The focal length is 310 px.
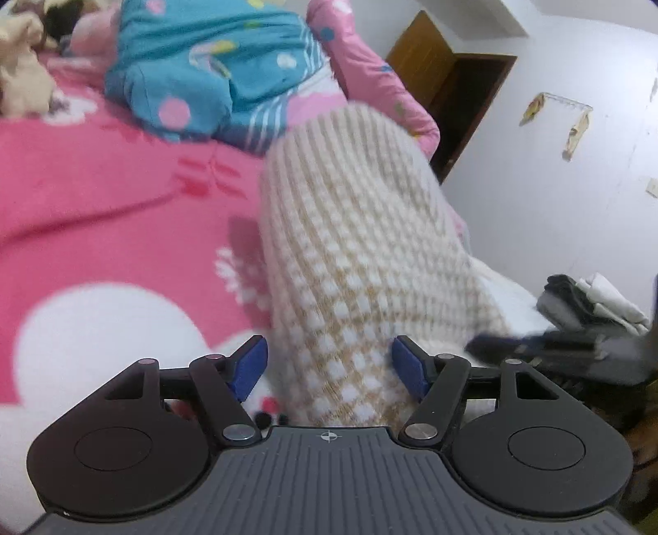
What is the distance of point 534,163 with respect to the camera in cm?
148.3

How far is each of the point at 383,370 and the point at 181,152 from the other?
1.382 ft

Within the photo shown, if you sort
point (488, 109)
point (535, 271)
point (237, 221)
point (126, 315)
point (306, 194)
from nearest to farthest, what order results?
1. point (126, 315)
2. point (306, 194)
3. point (237, 221)
4. point (535, 271)
5. point (488, 109)

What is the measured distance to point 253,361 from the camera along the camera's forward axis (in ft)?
0.37

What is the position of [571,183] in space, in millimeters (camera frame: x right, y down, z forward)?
(1333, -487, 1250)

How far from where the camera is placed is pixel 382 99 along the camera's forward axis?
32.70 inches

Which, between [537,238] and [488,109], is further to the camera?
[488,109]

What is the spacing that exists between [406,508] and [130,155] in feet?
1.31

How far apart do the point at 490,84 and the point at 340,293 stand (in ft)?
8.73

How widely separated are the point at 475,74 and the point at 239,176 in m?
2.67

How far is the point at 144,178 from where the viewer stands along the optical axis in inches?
10.00

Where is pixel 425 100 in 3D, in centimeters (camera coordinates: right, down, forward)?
(90.3, -160.4, 246.4)

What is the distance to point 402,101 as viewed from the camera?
2.725 feet

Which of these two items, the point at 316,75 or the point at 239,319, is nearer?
the point at 239,319

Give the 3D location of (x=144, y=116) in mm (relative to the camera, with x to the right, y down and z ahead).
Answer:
(-298, -251, 386)

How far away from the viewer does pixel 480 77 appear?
200.7 centimetres

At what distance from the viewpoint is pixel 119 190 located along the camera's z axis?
0.686 ft

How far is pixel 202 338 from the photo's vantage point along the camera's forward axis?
0.14 meters

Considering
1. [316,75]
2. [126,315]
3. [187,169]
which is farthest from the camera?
[316,75]

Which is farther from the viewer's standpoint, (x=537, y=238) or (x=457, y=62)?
(x=457, y=62)

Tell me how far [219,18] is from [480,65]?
2465 mm

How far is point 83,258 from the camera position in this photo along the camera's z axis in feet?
0.43

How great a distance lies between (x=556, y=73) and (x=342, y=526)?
2.46 meters
